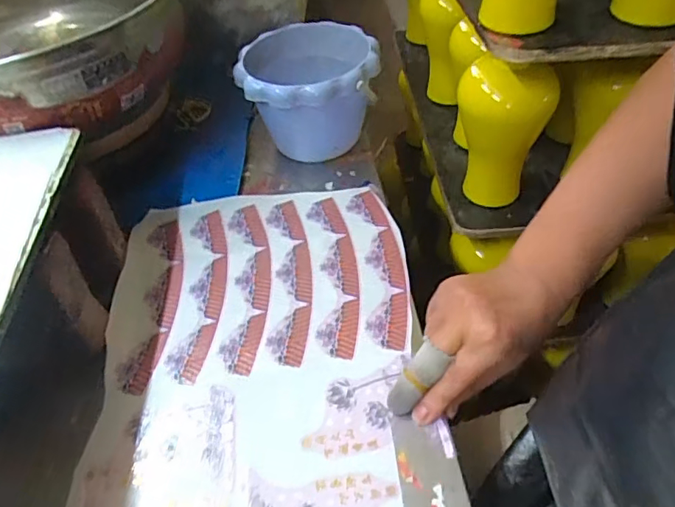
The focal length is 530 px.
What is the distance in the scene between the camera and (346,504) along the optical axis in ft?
1.168

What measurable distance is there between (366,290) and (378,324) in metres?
0.041

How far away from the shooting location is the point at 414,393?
0.387 meters

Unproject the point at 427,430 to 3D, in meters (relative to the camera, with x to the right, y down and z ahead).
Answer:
(0.066, 0.130, 0.387)

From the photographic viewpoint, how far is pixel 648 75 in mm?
391

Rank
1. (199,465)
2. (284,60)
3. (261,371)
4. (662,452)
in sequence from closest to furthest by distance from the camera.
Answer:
(662,452), (199,465), (261,371), (284,60)

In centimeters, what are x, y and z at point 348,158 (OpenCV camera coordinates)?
(1.3, -11.4, 63.4)

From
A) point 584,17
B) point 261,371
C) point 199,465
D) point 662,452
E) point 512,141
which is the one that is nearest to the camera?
point 662,452

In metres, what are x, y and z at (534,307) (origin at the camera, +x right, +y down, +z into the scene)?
(0.144, 0.040, 0.384)

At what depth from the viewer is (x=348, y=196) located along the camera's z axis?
582 millimetres

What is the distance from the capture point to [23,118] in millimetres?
458

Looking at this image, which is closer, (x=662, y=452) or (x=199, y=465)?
(x=662, y=452)

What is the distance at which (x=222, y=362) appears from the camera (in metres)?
0.440

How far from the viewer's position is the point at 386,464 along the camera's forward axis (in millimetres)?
374

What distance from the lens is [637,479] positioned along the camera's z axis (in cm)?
22.6

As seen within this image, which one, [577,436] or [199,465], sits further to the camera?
[199,465]

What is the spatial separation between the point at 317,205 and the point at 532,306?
0.266 m

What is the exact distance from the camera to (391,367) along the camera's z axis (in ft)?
1.386

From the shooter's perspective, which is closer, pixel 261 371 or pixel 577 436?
pixel 577 436

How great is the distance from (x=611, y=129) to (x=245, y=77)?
358mm

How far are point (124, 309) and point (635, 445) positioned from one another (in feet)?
1.366

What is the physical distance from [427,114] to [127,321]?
58.6 centimetres

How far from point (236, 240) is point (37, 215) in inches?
7.77
